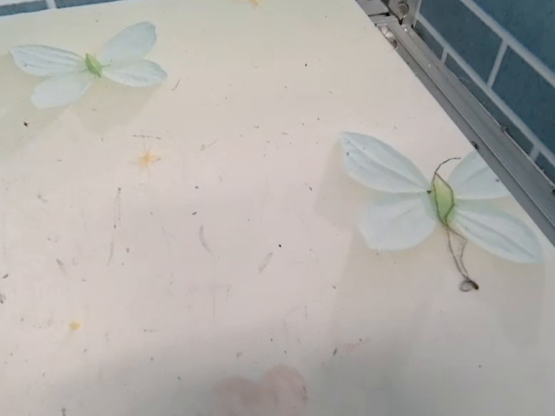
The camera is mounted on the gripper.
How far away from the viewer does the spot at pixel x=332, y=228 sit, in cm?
24.4
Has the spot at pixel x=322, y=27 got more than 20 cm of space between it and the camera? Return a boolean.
True
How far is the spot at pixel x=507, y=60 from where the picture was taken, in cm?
36.4
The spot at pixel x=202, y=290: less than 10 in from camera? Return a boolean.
True
